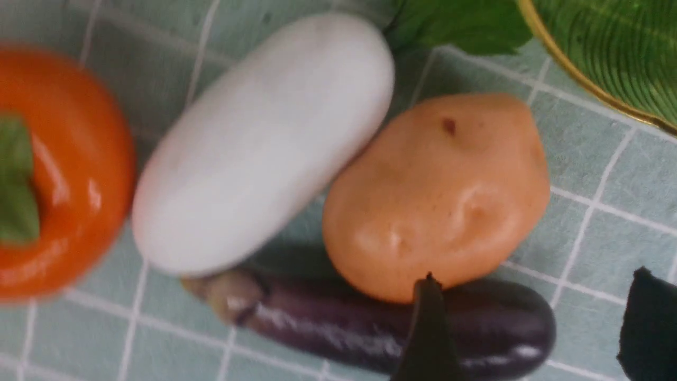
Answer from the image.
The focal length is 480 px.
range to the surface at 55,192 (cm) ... 17.6
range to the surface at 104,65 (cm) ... 21.6
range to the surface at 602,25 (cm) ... 21.0
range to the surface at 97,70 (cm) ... 21.6
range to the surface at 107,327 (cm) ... 23.9
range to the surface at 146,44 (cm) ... 21.5
